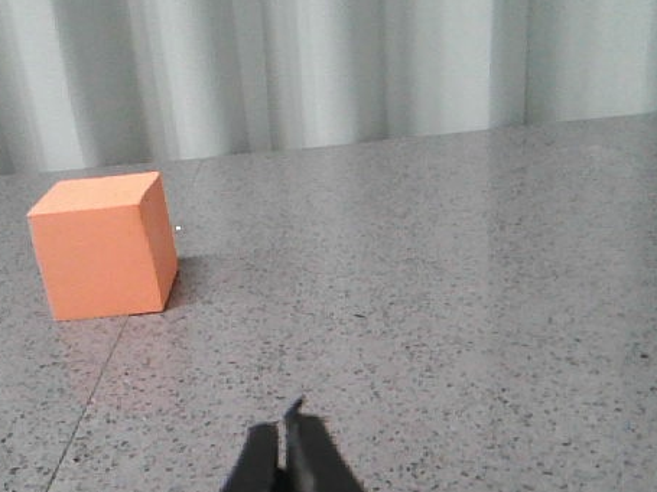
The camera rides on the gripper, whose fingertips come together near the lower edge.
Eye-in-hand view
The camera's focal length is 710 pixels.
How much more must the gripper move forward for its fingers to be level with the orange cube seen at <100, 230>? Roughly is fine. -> 26 centimetres
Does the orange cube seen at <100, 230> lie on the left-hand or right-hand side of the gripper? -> left
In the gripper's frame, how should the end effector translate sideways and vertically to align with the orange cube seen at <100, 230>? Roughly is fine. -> 9 centimetres left, then 4 centimetres down
